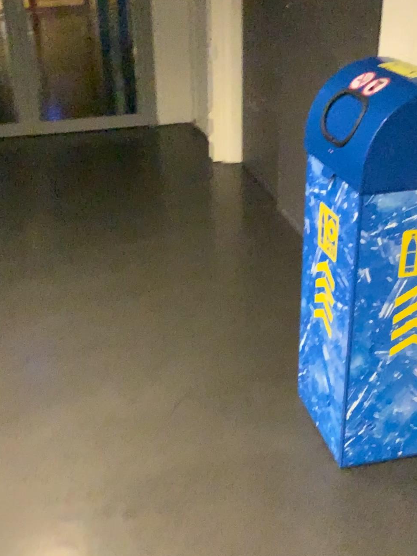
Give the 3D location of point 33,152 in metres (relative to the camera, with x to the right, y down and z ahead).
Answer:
(-1.26, -0.91, 4.93)

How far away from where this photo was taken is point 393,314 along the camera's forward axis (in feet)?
5.88

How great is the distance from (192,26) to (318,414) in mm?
3521

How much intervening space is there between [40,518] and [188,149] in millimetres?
3411

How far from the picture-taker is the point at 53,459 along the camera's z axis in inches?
81.5

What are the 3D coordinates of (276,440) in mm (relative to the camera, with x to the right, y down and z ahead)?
(210, 503, 2138)

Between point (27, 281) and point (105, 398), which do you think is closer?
point (105, 398)

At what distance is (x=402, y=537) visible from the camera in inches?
70.2

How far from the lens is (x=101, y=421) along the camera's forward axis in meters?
2.24

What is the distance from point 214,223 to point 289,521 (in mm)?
2061

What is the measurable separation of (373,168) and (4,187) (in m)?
3.15

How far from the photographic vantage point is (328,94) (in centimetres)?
178

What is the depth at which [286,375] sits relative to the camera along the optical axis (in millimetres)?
2456

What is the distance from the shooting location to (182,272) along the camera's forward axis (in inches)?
125

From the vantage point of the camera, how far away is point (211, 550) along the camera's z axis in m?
1.76

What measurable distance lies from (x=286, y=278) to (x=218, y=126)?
171 centimetres

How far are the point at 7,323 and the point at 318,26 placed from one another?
1.76 metres

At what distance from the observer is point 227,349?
260 cm

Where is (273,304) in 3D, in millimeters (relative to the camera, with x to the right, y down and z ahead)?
(269, 110, 2873)
